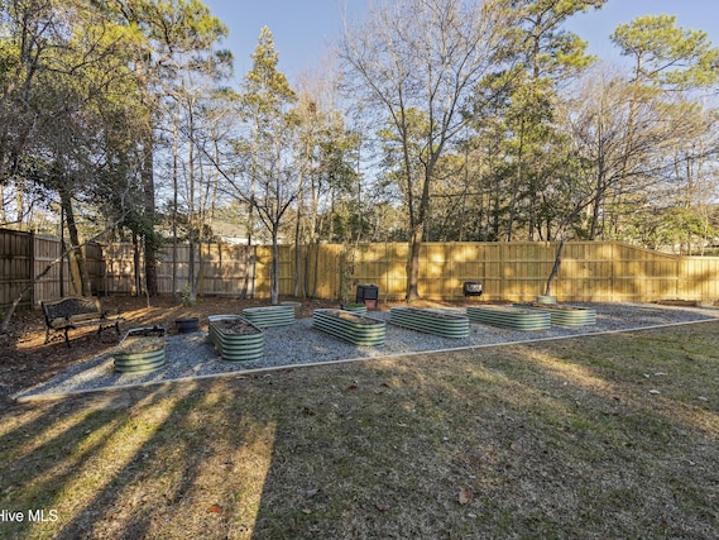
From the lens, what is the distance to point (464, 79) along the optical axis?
1070 cm

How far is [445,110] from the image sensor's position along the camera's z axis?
11.1 metres

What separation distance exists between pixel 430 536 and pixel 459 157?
54.2 ft

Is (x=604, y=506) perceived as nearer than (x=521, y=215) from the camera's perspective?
Yes

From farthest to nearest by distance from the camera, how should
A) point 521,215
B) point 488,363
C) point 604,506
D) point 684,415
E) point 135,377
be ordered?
point 521,215
point 488,363
point 135,377
point 684,415
point 604,506

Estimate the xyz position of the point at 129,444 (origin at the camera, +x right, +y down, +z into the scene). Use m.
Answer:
(-1.72, 1.30, 2.56)

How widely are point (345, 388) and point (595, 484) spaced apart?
2.25m

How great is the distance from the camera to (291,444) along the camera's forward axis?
2615 mm

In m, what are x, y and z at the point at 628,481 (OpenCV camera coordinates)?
(1.70, 1.34, 2.27)

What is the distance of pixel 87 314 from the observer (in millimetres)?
6055

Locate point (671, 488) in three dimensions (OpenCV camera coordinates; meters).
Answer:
(1.90, 1.34, 2.20)

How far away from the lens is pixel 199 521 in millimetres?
1815

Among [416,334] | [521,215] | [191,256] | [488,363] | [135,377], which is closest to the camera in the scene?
[135,377]

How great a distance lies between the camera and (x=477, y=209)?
57.0 ft

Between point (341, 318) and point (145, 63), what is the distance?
29.5ft

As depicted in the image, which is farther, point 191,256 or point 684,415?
point 191,256

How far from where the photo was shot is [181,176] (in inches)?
385

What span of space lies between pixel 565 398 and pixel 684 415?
3.01ft

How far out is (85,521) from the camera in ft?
5.87

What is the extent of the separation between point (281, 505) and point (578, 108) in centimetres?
1350

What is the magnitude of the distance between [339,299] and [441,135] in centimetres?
615

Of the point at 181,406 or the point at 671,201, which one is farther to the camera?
the point at 671,201

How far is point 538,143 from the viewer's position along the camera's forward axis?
13.1 meters
